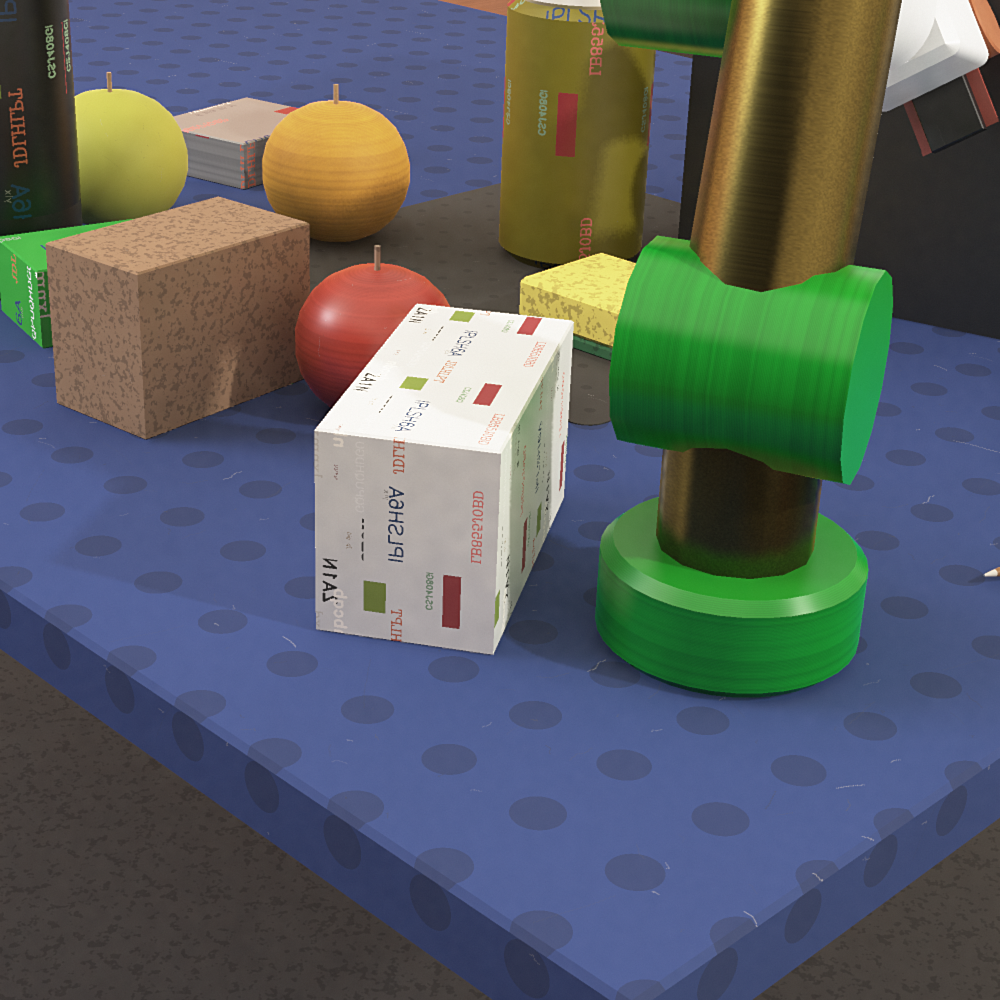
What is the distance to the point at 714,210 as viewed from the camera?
554 mm

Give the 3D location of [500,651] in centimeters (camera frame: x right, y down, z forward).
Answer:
(0.0, 5.0, 60.1)

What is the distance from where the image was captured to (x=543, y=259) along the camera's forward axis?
950 millimetres

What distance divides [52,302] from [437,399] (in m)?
0.23

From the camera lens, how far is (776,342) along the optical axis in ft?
1.77

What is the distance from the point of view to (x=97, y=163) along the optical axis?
94.9 cm

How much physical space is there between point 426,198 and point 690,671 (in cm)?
55.6

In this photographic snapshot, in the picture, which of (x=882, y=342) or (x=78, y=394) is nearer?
(x=882, y=342)

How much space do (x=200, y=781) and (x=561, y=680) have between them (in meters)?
0.12

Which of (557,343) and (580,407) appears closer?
(557,343)

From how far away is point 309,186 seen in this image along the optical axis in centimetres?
94.5

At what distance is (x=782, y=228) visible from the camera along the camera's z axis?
54.3 cm

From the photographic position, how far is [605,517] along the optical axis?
2.278 ft

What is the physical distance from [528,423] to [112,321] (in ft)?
0.69

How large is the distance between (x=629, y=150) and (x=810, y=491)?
0.40 metres

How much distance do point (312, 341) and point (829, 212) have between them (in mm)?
264

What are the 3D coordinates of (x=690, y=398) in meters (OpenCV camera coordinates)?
(0.057, -0.030, 0.550)

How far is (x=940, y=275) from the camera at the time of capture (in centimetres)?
89.0

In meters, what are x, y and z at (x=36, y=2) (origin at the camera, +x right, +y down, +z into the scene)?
(-0.212, -0.228, 0.839)

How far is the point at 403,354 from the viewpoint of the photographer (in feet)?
2.09

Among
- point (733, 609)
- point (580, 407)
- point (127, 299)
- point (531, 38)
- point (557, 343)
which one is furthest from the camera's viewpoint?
point (531, 38)

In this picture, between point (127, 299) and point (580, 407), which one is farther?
point (580, 407)

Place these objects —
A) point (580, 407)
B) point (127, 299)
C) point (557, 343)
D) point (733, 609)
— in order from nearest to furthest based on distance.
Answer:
point (733, 609) → point (557, 343) → point (127, 299) → point (580, 407)
